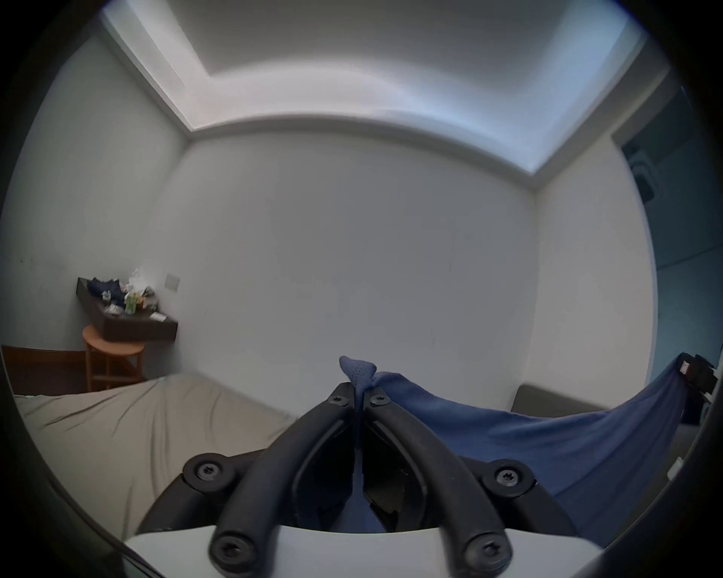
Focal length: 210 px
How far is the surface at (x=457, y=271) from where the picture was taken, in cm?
Approx. 112.2 centimetres
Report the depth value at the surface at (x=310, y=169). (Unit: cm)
Approx. 124.1 centimetres
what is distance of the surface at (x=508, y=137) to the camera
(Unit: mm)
Approx. 1134 millimetres
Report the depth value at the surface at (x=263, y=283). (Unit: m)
Approx. 1.142 metres
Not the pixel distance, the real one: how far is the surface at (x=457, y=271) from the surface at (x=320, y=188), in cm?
Approx. 95.3 centimetres
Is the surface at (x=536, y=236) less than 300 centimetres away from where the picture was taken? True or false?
True
